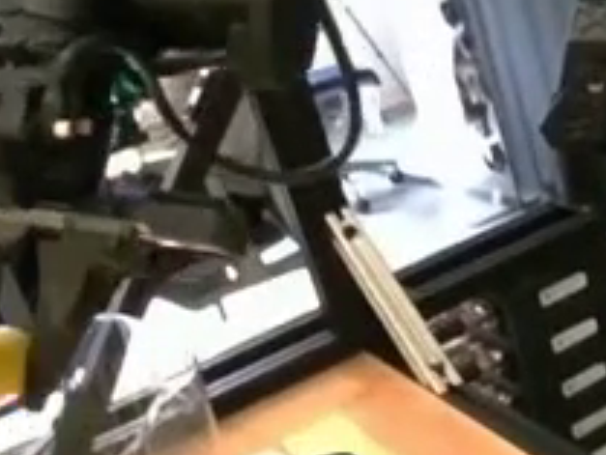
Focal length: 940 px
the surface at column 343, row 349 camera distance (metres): 0.682
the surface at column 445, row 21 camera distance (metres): 3.422
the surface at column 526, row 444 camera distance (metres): 0.499
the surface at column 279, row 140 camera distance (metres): 0.642
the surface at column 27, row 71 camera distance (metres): 0.372
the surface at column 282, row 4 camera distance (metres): 0.389
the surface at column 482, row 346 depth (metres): 0.717
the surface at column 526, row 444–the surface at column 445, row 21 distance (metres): 3.068
